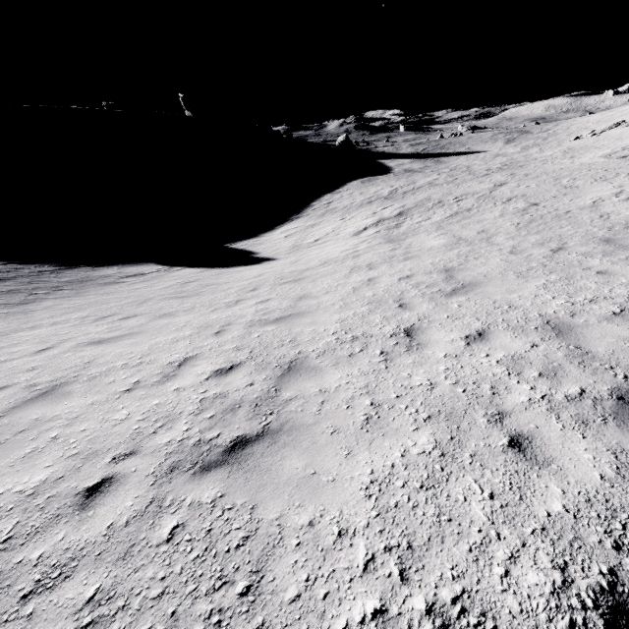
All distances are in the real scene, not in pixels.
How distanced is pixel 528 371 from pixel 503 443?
1.39 m

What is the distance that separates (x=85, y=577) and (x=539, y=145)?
54850 millimetres

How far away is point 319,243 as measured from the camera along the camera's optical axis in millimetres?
19688

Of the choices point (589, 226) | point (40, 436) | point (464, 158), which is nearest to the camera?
point (40, 436)

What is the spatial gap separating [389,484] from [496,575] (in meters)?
0.94

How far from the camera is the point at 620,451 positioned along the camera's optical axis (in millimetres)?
2701

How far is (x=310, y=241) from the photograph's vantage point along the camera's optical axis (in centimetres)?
2088

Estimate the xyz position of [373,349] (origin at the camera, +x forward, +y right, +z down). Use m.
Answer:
(5.23, 0.99, 0.58)

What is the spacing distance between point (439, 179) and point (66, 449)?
34.9m

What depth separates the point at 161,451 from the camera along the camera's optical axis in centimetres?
356

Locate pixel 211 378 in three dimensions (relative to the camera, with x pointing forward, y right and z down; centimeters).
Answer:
(505, -165, 103)

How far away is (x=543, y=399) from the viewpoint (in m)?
3.42

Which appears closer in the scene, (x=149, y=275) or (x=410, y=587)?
(x=410, y=587)

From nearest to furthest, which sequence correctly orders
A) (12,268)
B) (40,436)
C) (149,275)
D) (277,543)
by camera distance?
(277,543)
(40,436)
(149,275)
(12,268)

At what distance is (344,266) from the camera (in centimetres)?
1191

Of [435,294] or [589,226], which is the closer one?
[435,294]

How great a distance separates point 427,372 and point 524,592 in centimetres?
256

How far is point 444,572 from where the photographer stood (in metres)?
2.09

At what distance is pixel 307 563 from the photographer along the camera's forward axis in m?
2.29

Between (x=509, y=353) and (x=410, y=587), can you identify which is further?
(x=509, y=353)

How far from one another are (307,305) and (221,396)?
13.7 ft

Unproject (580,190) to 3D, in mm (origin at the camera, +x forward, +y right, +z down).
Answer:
(15195, 12845, -6007)

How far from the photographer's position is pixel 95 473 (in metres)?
3.36
